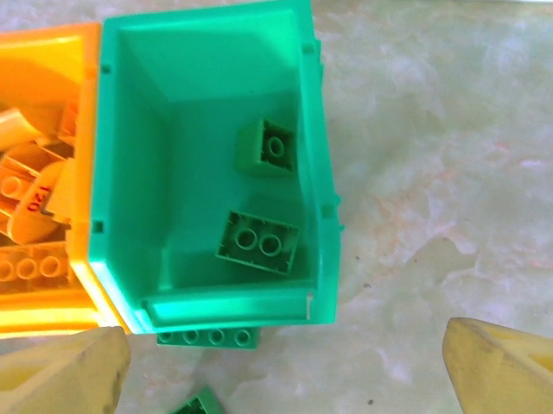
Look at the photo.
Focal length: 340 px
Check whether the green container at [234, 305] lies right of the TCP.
no

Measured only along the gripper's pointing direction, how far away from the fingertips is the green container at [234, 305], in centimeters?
7.8 cm

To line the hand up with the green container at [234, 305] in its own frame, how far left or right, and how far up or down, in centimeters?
2.6 cm left and 5.6 cm down

